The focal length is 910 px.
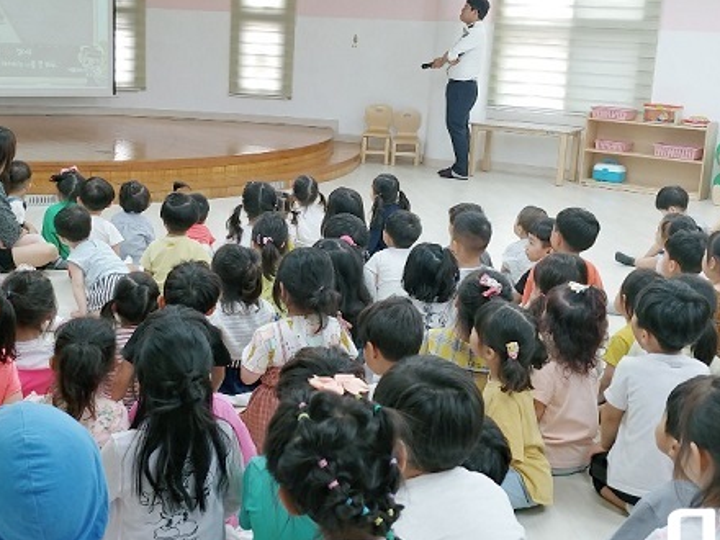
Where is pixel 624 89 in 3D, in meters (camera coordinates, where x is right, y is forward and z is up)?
(2.65, 9.23, 1.82)

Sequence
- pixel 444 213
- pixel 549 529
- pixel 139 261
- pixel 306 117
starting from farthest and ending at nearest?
1. pixel 306 117
2. pixel 444 213
3. pixel 139 261
4. pixel 549 529

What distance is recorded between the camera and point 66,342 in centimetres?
216

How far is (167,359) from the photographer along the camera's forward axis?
1846 millimetres

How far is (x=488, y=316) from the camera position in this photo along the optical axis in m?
2.55

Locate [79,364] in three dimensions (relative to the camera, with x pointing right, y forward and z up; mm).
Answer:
(-666, 2133, -224)

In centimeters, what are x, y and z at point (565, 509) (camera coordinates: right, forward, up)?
(62, 285, -73)

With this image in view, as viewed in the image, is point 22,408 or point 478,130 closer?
point 22,408

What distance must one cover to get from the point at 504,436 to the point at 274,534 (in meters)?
0.93

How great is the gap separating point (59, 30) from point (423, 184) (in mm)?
4289

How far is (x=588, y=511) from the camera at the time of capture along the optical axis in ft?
9.35

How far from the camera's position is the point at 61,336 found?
86.0 inches

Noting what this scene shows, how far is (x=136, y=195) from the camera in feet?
15.0

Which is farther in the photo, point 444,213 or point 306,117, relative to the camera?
point 306,117

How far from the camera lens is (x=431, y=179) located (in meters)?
8.98

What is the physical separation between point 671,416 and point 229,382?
1654 mm

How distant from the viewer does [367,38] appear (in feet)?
33.1

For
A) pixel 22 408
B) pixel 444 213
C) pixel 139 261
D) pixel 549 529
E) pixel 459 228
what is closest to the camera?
pixel 22 408

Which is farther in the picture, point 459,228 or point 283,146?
point 283,146

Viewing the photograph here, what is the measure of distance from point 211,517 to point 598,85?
816 centimetres

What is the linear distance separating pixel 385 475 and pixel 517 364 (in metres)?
1.29

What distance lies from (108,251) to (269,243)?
0.84 meters

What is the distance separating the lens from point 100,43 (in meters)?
9.74
